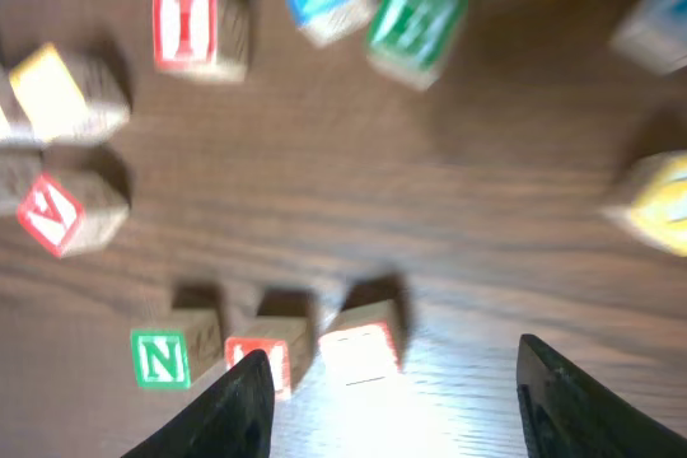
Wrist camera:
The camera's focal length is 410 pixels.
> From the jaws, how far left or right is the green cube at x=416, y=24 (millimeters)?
Right by 13 millimeters
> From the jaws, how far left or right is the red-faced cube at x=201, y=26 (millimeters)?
Left by 79 millimeters
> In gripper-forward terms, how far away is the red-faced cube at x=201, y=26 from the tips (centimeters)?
12.4 centimeters
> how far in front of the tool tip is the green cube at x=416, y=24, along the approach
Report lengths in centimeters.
11.0 centimeters
